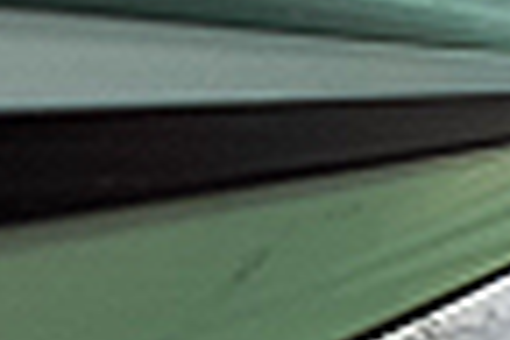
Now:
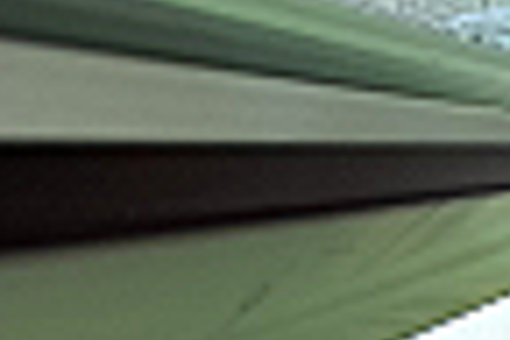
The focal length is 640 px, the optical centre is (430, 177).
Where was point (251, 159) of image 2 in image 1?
moved
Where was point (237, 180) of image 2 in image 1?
moved
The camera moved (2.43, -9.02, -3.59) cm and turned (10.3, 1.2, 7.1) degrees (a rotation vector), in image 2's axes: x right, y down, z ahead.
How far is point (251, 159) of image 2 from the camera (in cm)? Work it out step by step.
Same point in image 1: it moved, so can't triangulate
Depth ≈ 16.7 cm
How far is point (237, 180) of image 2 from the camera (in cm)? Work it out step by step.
Same point in image 1: it moved, so can't triangulate
Depth ≈ 16.4 cm
